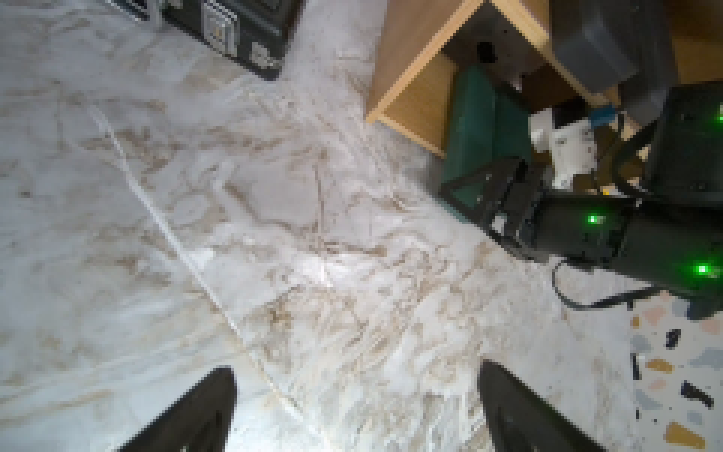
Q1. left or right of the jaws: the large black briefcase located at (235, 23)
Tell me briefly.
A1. The answer is left.

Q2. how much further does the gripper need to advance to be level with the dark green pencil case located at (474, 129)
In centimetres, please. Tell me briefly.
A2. Looks like 28.2cm.

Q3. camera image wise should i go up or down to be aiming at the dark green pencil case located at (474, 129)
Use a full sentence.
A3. Head up to aim at the dark green pencil case located at (474, 129).

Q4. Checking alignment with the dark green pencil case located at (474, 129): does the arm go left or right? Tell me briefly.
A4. Right!

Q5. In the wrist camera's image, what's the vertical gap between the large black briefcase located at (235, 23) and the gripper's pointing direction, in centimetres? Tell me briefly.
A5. It's 13.9cm up.

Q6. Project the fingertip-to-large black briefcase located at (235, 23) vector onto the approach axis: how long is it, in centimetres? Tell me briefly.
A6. Roughly 19.6cm ahead of the tips.

